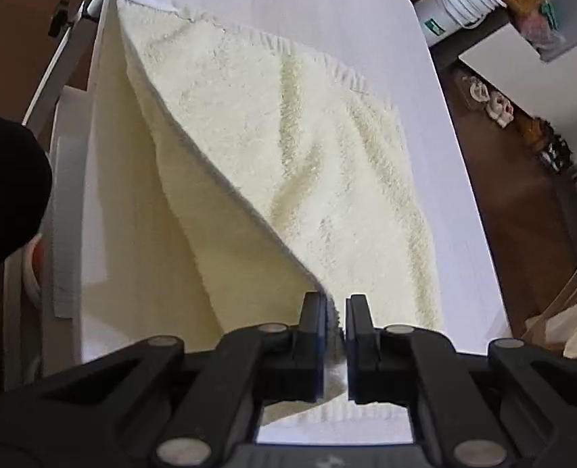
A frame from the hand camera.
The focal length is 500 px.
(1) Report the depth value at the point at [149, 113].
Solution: 0.235 meters
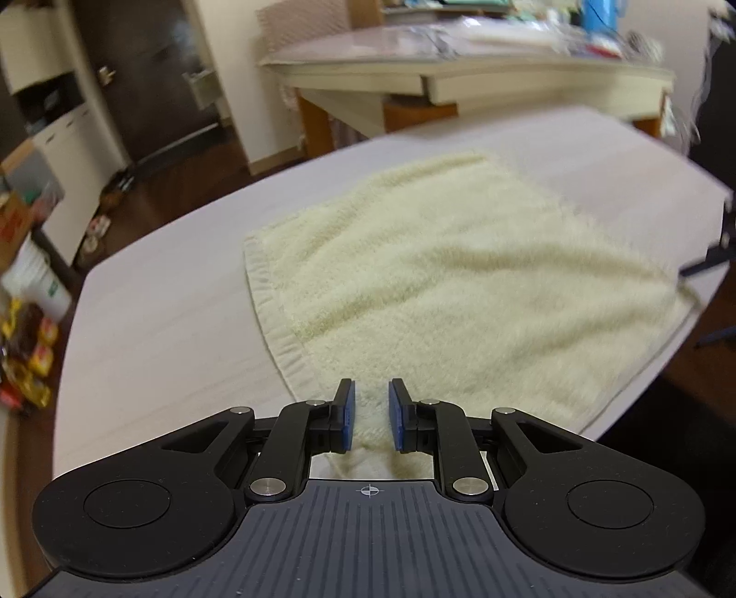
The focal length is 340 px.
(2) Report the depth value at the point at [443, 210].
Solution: 0.287 meters
